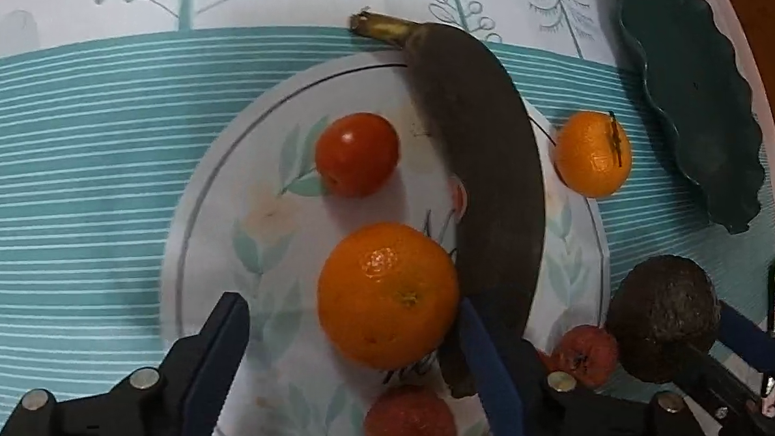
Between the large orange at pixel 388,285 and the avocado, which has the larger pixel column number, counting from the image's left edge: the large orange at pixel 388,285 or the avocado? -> The avocado
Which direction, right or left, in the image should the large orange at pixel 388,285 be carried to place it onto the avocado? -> Right
